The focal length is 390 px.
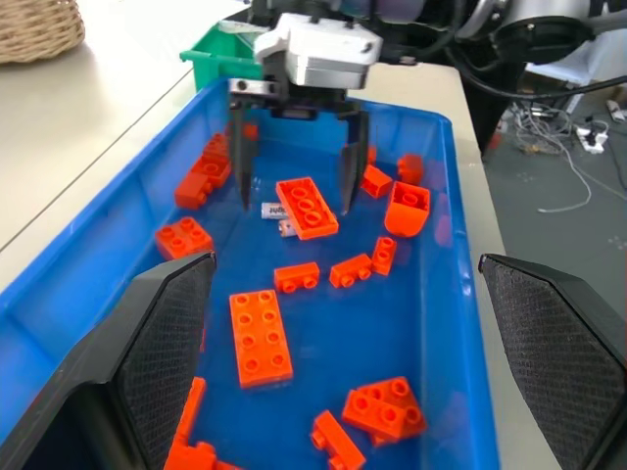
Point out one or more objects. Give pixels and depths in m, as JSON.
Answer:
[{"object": "green bin", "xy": [221, 40], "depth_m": 0.457}]

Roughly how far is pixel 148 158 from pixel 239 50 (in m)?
0.275

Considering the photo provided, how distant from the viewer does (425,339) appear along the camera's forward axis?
0.790ft

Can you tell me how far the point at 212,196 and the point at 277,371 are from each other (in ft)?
0.559

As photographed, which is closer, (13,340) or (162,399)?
(162,399)

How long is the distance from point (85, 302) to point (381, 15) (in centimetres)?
24.4

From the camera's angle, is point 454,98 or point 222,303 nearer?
point 222,303

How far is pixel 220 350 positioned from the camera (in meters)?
0.233

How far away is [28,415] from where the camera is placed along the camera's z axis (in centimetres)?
5.2

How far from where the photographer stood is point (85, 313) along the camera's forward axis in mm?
228

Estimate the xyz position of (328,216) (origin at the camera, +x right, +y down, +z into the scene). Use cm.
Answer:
(1.1, -1.6, 29.0)

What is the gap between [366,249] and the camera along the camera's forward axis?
0.301 metres

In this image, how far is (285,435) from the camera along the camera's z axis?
0.666 feet

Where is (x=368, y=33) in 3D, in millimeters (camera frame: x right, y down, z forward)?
(30, -111, 208)

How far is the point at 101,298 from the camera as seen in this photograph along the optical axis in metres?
0.240

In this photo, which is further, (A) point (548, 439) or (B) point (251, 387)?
(B) point (251, 387)

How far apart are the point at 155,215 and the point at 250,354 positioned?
0.440 ft

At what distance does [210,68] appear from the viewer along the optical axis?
0.380m
